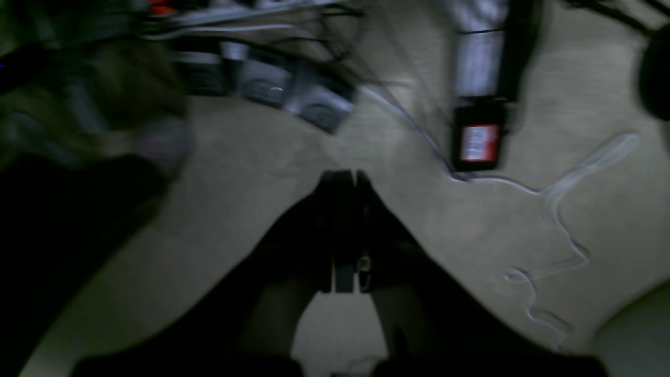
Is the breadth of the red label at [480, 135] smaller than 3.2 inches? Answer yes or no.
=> yes
